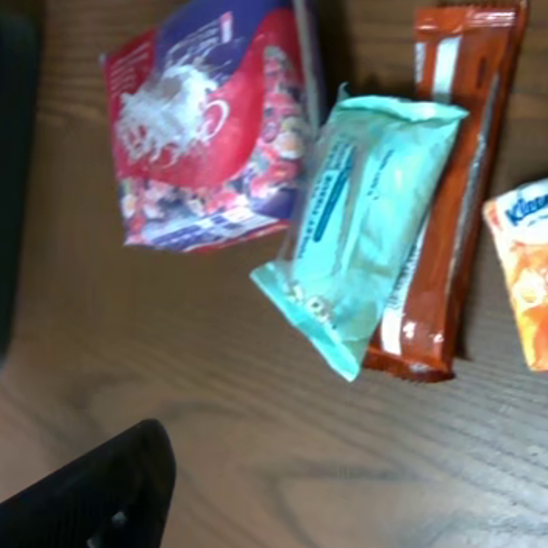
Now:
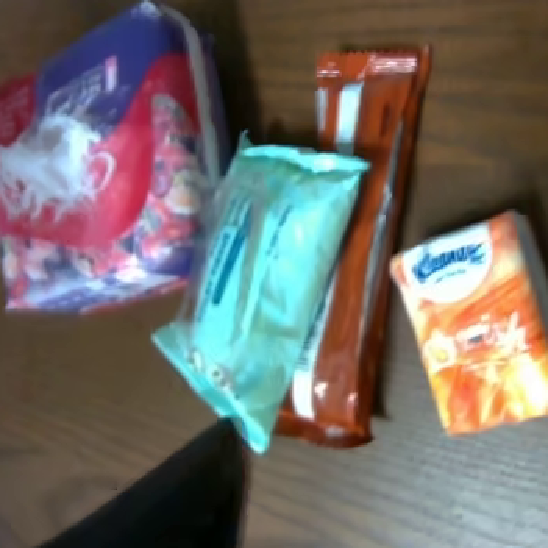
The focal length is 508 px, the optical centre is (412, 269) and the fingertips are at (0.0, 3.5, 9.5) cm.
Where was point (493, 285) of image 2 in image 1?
out of view
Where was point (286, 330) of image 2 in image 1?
[380, 268]
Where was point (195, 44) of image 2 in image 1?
out of view
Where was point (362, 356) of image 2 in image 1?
[450, 297]
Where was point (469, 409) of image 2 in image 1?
out of view
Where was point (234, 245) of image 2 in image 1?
[336, 187]
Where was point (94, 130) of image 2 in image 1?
[211, 79]
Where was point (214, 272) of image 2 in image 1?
[316, 212]
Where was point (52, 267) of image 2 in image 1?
[167, 206]
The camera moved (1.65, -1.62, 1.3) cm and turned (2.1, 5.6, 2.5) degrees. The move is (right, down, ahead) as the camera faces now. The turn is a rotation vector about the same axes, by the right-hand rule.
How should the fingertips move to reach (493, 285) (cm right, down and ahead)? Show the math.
In image 1: out of view, so can't triangulate
Estimated depth: about 18.0 cm
Right of the camera = (x - centre x) * depth / focal length = (493 - 412) * 18.0 / 508 = 2.9 cm
Down from the camera = (y - centre y) * depth / focal length = (285 - 269) * 18.0 / 508 = 0.6 cm
From the fingertips = (right, down, depth) - fingertips = (2.9, 0.6, 18.0) - (0.0, 3.5, 9.5) = (2.9, -2.9, 8.5) cm
Between the fingers? no
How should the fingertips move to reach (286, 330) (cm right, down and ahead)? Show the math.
In image 1: (380, 268)
Lens distortion: small
Corrected for the turn = (380, 268) rotated by (-2.1, -5.6, -2.5) degrees = (330, 289)
Shift in x = 330 - 286 = 44 px
Pixels from centre = 330 - 412 = -82 px
Depth = (focal length * move right - pixels from centre * move ahead) / shift = (508 * 1.65 - (-82) * 1.3) / 44 = (838.2 - (-106.6)) / 44 = 944.8 / 44 = 21.5 cm
Right of the camera = (x - centre x) * depth / focal length = (286 - 412) * 21.5 / 508 = -5.3 cm
Down from the camera = (y - centre y) * depth / focal length = (330 - 269) * 21.5 / 508 = 2.6 cm
From the fingertips = (right, down, depth) - fingertips = (-5.3, 2.6, 21.5) - (0.0, 3.5, 9.5) = (-5.3, -0.9, 12.0) cm
Between the fingers? no
